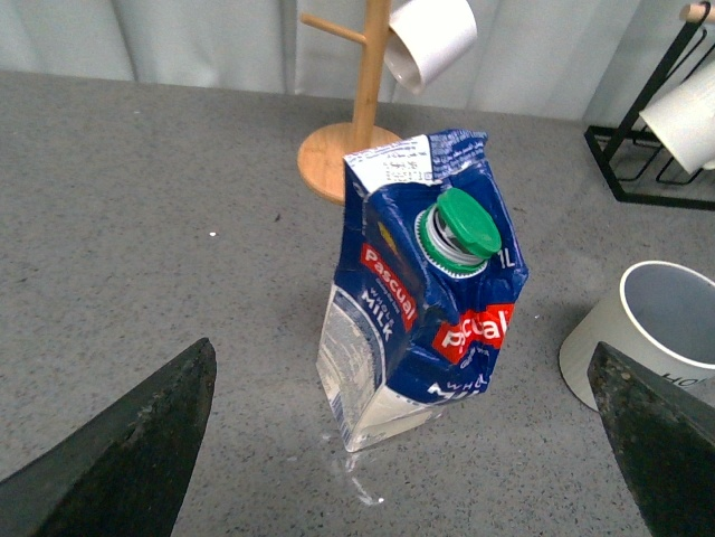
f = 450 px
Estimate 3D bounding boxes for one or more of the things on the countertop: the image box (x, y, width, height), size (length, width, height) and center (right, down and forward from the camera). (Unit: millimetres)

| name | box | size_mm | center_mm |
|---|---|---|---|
| blue milk carton | [317, 130, 211, 322] | [84, 57, 200] | [23, 42, 234] |

